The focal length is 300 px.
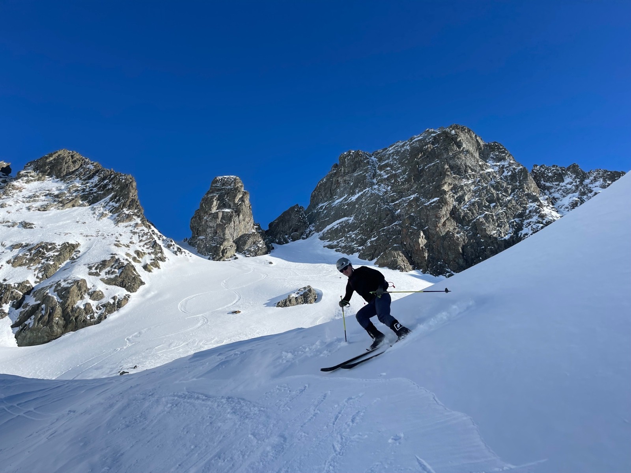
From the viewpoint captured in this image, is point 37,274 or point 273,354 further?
point 37,274

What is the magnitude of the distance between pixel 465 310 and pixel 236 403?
4052 millimetres

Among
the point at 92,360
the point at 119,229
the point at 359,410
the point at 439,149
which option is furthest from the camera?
the point at 439,149

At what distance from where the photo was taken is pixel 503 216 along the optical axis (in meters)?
70.0

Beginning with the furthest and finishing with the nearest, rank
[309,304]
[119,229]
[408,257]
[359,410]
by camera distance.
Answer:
[408,257], [119,229], [309,304], [359,410]

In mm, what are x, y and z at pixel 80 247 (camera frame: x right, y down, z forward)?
(-37933, 1752, 47656)

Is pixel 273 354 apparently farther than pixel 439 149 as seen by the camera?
No

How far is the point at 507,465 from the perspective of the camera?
6.50ft

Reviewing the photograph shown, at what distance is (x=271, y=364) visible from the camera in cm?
572

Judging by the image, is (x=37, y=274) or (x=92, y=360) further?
(x=37, y=274)

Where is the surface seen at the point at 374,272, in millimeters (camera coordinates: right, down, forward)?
(1195, 727, 5941)

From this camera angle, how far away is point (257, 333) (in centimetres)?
3238

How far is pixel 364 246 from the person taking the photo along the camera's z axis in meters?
69.7

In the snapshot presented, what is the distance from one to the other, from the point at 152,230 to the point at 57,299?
76.5ft

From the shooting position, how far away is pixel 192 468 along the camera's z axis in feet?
10.3

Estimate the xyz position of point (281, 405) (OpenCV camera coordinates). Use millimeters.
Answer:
(-457, 2295, 3998)

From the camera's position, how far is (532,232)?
63.6 m

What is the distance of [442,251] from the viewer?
217ft

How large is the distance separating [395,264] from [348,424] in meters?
59.7

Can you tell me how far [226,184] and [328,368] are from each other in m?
78.9

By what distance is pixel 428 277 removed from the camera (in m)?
60.0

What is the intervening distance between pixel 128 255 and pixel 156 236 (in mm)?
10772

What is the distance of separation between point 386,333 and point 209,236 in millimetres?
68974
